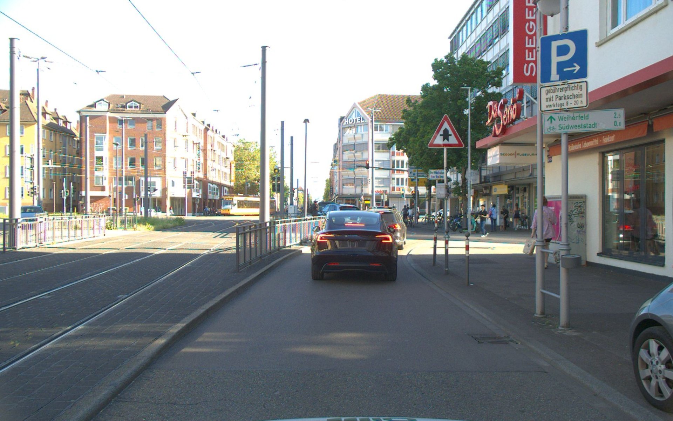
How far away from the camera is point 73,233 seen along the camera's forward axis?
71.8 ft

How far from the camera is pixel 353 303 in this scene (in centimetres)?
915

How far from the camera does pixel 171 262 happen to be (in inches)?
572

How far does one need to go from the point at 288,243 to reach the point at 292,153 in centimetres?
2439

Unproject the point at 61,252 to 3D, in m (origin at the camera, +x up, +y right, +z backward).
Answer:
(-1.36, -8.78, -17.70)

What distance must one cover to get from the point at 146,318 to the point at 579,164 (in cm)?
1181

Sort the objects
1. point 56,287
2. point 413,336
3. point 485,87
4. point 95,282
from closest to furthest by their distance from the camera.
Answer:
point 413,336, point 56,287, point 95,282, point 485,87

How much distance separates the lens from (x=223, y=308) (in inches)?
336

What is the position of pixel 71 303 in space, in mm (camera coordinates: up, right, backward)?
(-1373, -4028, -8420)

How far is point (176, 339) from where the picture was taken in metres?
6.37

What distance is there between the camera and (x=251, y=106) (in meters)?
26.1

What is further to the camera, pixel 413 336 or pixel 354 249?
pixel 354 249

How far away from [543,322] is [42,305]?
714 cm

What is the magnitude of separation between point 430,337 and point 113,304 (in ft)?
15.8

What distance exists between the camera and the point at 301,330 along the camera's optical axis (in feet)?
23.4

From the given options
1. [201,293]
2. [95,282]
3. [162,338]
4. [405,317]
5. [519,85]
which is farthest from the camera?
[519,85]

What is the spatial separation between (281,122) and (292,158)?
7796 mm

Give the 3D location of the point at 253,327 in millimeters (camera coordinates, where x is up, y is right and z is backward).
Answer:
(-1483, -1147, -7299)

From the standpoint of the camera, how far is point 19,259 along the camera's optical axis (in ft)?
50.3

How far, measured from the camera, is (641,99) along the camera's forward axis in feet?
33.9

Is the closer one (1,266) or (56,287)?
(56,287)

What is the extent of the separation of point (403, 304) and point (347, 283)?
2670mm
